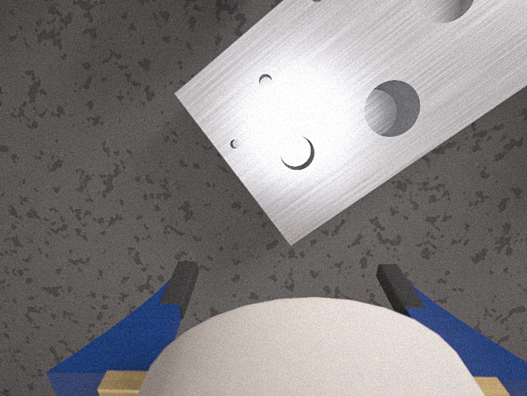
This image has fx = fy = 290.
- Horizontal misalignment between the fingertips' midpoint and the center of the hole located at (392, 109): 3 in
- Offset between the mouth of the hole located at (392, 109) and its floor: 1 in
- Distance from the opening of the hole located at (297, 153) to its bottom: 1 in
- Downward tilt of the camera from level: 78°
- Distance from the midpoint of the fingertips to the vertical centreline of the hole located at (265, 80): 3 in
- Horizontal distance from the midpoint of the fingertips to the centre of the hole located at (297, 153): 2 in
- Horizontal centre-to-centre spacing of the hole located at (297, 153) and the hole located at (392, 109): 2 in
